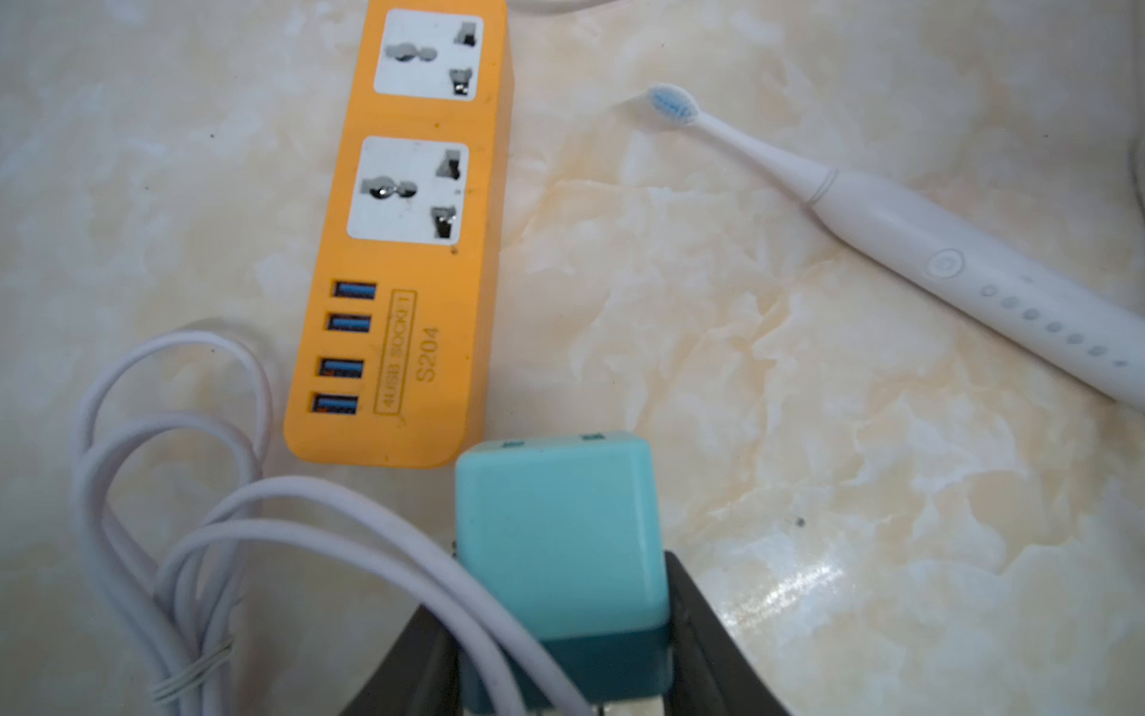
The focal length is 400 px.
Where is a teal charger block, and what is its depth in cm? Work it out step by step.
Pixel: (558, 515)
Endpoints: (476, 578), (664, 561)
Size in the image = √((664 − 476)² + (578 − 561)²) = 189 px
True size ≈ 3.2 cm
Depth = focal length × true size ÷ size in the image = 400 × 3.2 ÷ 189 = 6.8 cm
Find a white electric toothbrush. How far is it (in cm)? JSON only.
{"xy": [1015, 294], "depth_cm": 13.6}
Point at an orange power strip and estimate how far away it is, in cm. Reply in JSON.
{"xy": [391, 371], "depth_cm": 10.8}
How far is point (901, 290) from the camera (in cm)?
15.7
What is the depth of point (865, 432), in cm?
14.4
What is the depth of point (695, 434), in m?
0.14
